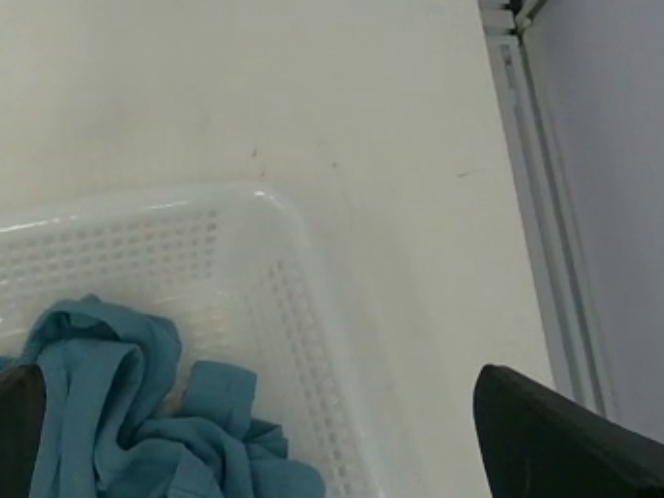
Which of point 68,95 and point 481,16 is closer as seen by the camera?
point 68,95

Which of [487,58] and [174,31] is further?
[487,58]

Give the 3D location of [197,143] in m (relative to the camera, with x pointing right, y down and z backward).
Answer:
(-0.107, -0.083, -0.598)

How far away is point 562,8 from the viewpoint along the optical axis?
2.441 feet

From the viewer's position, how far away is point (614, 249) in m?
0.668

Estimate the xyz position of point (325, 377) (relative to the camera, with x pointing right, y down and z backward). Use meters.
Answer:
(-0.005, 0.078, -0.456)

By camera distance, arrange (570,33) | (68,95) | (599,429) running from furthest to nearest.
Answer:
(570,33) → (68,95) → (599,429)

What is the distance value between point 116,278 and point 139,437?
11.0cm

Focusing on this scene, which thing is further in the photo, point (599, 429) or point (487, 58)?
point (487, 58)

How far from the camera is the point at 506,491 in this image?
13.3cm

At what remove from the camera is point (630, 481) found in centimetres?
9.0

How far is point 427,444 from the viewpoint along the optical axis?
21.80 inches

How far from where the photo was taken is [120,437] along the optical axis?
448 millimetres

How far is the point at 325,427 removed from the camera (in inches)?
18.11

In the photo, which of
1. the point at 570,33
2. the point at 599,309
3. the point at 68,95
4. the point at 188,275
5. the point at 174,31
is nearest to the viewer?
the point at 188,275

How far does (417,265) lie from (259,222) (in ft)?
0.557

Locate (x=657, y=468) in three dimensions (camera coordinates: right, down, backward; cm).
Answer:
(4.0, 2.7, -9.4)

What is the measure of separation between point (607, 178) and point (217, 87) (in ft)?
1.132

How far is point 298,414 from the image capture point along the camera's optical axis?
48.9 cm

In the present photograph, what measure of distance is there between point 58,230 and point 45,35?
0.776 feet

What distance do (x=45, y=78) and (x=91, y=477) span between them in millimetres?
323

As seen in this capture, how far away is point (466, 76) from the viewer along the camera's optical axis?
2.287 ft

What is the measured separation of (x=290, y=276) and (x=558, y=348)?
27.1 cm
